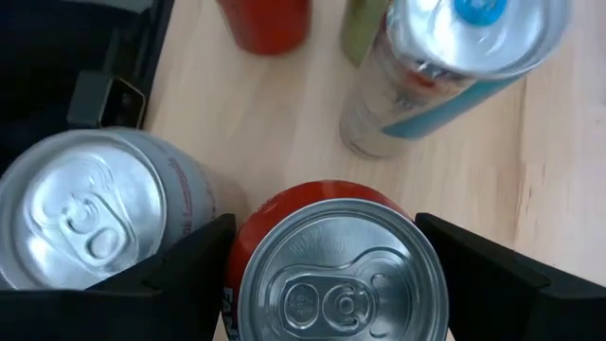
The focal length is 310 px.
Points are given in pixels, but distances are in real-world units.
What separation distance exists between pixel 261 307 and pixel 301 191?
0.105 ft

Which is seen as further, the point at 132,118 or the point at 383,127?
the point at 132,118

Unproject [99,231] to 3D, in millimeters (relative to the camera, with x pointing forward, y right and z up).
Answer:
(91, -60, -18)

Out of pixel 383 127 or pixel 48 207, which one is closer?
pixel 48 207

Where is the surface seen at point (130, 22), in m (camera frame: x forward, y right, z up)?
(0.280, -0.156, 0.138)

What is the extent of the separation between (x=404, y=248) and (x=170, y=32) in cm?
29.1

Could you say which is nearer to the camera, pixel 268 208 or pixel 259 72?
pixel 268 208

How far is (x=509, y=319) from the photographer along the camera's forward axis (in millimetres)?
64

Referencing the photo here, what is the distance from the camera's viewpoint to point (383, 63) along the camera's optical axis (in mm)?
113

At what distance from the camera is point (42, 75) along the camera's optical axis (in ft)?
0.886

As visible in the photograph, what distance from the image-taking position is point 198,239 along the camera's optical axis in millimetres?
83

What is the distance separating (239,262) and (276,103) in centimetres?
16.4

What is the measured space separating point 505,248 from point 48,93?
1.129 feet

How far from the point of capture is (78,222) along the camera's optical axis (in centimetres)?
9.1

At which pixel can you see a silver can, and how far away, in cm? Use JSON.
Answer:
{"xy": [90, 218], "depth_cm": 9.1}

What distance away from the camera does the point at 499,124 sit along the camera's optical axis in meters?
0.272

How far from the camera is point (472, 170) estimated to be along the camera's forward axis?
0.870 ft

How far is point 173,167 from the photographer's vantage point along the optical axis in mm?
111

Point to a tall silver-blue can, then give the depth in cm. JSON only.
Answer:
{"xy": [455, 67], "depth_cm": 9.3}

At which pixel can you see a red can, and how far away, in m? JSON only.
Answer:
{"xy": [336, 274], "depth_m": 0.077}
